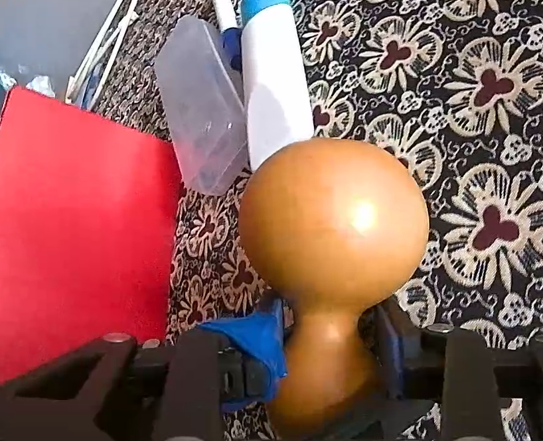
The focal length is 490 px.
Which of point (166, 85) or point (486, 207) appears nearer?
point (486, 207)

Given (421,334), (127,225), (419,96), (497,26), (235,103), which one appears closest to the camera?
(421,334)

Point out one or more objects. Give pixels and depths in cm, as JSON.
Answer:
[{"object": "gourd", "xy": [334, 217], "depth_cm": 10.9}]

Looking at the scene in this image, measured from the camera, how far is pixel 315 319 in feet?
0.391

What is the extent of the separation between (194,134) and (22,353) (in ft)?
0.524

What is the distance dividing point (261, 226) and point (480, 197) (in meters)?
0.078

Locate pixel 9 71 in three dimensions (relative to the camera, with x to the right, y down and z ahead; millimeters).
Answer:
(-574, -304, 930)

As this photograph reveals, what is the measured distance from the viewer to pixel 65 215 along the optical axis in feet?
0.899

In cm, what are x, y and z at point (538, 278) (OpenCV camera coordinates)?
(7.7, 1.8, 12.8)

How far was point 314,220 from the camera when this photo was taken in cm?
11.0

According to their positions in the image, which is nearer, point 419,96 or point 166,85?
point 419,96

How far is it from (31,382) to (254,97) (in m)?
0.189

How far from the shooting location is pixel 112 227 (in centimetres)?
29.2

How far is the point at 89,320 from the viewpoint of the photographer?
0.269 metres

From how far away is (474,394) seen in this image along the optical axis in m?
0.067

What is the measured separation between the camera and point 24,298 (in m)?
0.247

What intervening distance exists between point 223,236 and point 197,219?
3.7 centimetres

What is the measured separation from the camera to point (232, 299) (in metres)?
0.251
